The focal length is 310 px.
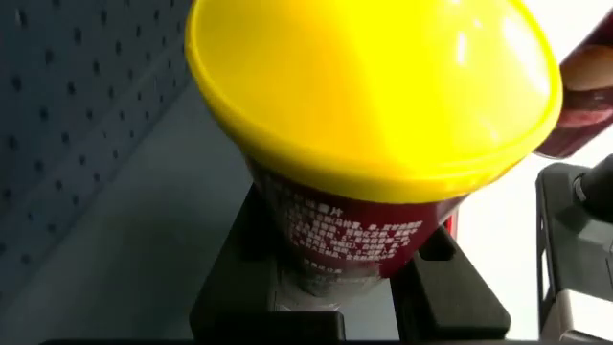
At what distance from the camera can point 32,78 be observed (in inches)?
7.67

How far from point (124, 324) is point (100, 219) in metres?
0.089

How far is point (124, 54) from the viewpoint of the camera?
0.260m

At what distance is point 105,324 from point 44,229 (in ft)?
0.280

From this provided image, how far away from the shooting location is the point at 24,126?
20.0 centimetres

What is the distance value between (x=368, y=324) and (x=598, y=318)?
0.339m

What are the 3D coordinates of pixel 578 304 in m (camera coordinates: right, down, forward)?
(0.334, 0.151, 0.382)

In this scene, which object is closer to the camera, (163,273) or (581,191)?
(163,273)

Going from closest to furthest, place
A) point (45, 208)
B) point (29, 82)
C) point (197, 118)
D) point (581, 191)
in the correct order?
point (29, 82) < point (45, 208) < point (197, 118) < point (581, 191)

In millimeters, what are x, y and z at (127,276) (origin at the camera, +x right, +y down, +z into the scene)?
(-132, 72, 236)

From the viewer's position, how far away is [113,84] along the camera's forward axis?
0.258 m

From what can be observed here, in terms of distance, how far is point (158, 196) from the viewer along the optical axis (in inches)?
10.73

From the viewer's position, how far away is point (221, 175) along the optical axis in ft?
0.950

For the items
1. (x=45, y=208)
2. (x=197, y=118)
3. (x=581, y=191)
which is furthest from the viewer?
(x=581, y=191)

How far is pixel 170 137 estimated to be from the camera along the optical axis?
309mm

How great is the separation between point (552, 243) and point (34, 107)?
1.915 feet

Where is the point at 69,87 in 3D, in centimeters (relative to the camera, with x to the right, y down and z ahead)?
(-16.8, -6.6, 22.3)

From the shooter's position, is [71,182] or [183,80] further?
[183,80]

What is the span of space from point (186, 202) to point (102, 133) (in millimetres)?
88

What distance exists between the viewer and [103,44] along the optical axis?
0.780 feet

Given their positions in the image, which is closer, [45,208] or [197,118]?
[45,208]

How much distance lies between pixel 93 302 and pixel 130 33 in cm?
21.3

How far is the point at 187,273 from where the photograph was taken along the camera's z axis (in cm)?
24.0
